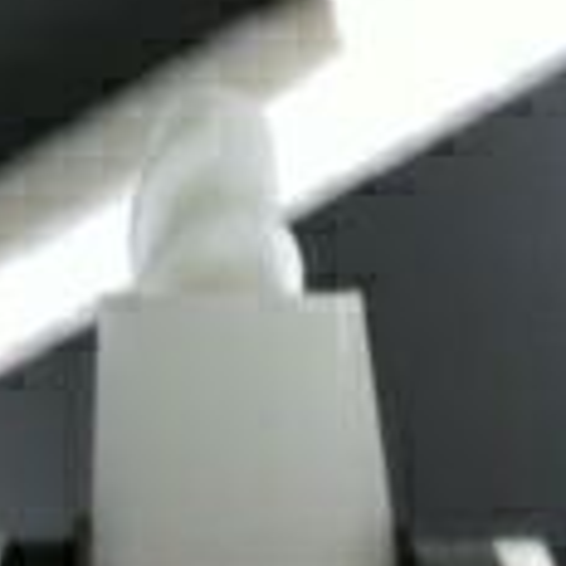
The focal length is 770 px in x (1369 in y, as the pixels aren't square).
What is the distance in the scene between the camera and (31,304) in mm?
214

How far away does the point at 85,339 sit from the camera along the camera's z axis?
0.260m

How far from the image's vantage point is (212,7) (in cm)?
22.2

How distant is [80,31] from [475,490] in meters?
0.178

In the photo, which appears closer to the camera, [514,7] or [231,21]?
[514,7]

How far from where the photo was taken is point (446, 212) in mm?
258

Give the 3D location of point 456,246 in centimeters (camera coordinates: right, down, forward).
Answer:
(5.7, -0.7, 26.4)

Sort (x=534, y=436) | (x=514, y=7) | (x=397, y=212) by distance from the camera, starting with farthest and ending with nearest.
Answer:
(x=534, y=436)
(x=397, y=212)
(x=514, y=7)

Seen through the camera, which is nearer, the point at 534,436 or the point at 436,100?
the point at 436,100

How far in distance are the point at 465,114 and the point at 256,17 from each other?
69mm

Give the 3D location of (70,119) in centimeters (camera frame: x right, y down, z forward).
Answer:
(-6.5, -2.8, 22.9)

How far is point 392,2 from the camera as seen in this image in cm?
19.6

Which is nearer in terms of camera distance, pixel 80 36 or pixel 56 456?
pixel 80 36

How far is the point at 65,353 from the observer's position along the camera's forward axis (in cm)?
26.2

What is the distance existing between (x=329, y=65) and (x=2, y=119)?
3.98 inches

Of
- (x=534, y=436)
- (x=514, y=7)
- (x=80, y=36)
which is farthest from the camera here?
(x=534, y=436)

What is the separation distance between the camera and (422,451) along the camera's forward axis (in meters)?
0.296

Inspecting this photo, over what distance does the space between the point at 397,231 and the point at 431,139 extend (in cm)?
2.1

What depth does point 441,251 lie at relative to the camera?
264 millimetres

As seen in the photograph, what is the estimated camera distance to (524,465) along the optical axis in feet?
0.997

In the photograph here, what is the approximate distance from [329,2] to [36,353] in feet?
0.403

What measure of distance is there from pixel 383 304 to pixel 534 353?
56 mm

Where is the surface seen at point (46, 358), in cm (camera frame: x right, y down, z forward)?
(-8.2, 1.5, 26.2)
